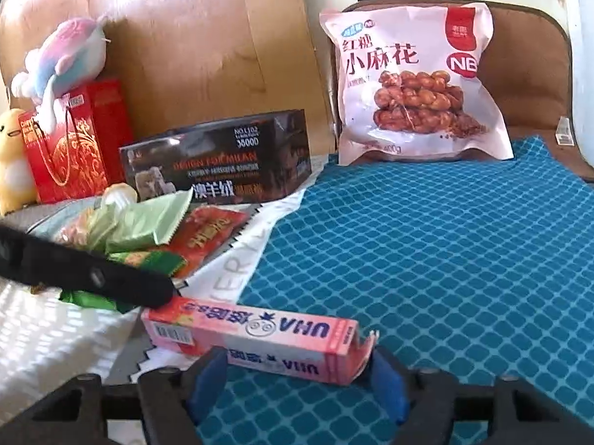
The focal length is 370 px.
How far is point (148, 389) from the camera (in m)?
0.079
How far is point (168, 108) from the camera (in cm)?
56.7
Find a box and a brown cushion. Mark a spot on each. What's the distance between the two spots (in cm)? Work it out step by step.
Box: at (252, 337), depth ≈ 14.2 cm
Brown cushion: at (531, 74), depth ≈ 39.9 cm
Gap across the image ≈ 47.6 cm
Depth gap = 39.9 − 14.2 = 25.7 cm
Distance = √(gap across the image² + depth gap²) = √(47.6² + 25.7²) = 54.1 cm
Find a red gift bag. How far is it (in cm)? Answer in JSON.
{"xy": [75, 138], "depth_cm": 51.2}
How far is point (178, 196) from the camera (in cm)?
29.8
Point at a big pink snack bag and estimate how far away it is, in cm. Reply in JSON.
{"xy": [418, 84], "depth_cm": 36.5}
